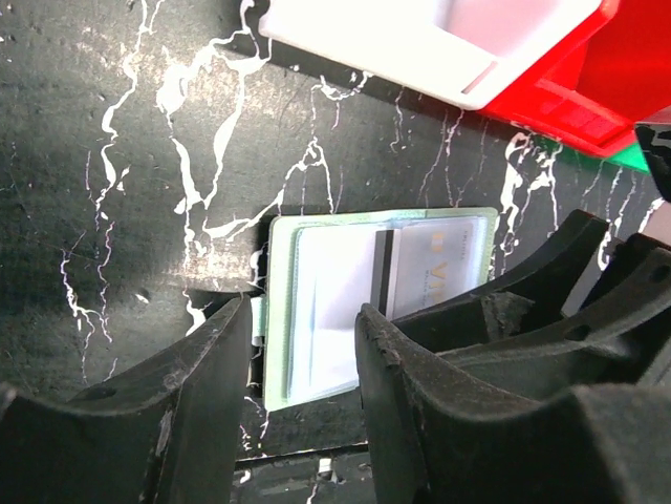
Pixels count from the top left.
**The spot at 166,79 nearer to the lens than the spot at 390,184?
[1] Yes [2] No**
1

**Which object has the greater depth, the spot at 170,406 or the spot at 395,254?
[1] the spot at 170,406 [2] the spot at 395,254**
2

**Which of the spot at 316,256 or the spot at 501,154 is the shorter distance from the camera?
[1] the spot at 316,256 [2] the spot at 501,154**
1

